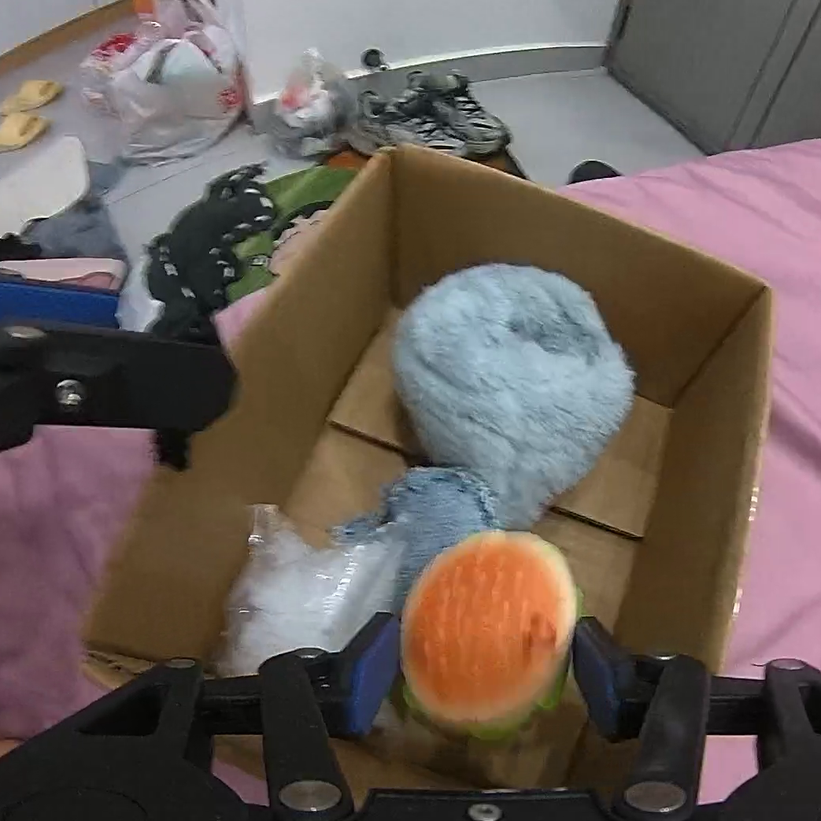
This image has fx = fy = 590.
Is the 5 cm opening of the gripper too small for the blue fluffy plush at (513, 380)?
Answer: yes
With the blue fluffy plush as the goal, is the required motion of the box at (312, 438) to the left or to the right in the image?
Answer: right
